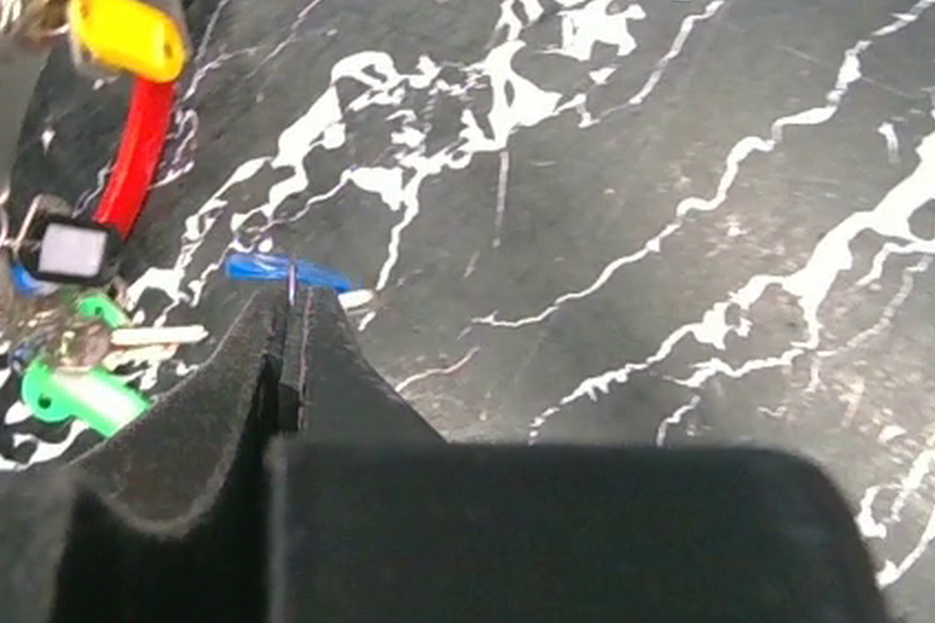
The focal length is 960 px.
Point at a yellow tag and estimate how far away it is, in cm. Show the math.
Location: (129, 34)
Endpoints: (110, 65), (142, 2)
Size in the image = √((142 − 110)² + (65 − 2)²) = 71 px
Real size ≈ 2.1 cm
Distance from the camera = focal length × real size ÷ size in the image = 960 × 2.1 ÷ 71 = 28.4 cm
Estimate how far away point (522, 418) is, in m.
0.291
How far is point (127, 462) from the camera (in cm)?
8.0
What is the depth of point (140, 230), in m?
0.340
